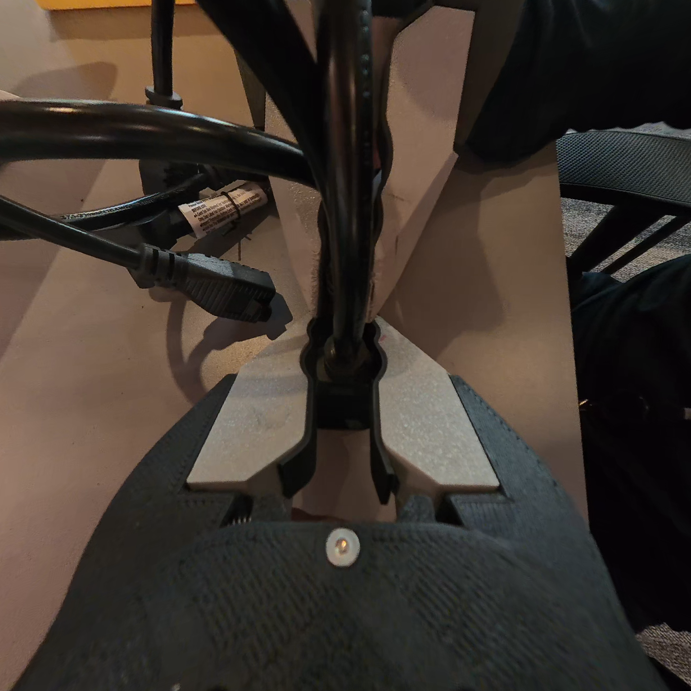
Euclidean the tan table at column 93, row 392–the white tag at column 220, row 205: 13.2 cm
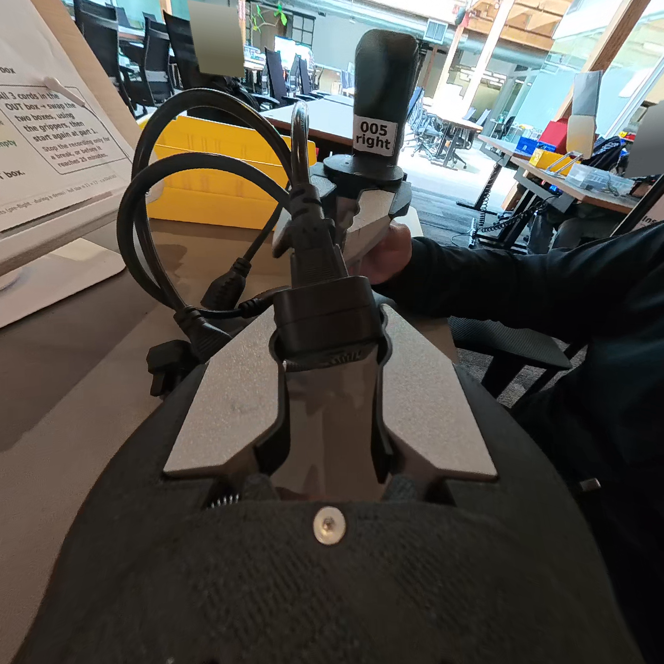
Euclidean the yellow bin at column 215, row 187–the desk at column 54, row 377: 30.3 cm
